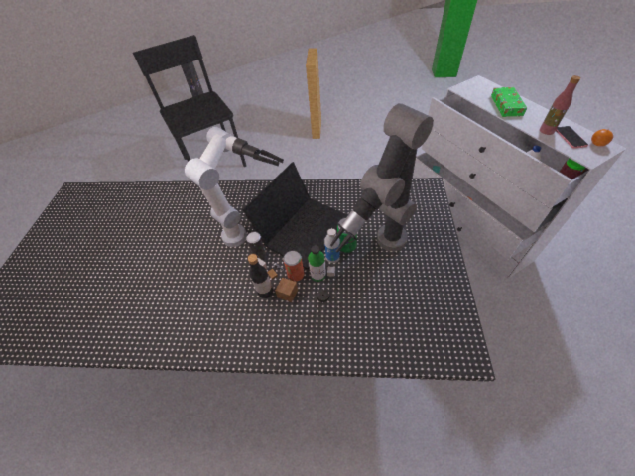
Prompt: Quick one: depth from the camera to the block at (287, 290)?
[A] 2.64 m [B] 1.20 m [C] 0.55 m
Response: [B] 1.20 m

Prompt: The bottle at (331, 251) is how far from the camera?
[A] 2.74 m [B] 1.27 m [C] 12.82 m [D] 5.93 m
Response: [B] 1.27 m

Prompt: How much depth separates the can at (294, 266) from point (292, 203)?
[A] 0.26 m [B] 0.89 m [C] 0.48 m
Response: [A] 0.26 m

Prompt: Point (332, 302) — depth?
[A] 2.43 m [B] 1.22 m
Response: [B] 1.22 m

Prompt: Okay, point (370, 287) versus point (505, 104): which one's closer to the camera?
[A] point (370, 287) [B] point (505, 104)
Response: [A] point (370, 287)

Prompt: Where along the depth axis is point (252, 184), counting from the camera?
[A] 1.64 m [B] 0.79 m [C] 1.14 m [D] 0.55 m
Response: [A] 1.64 m

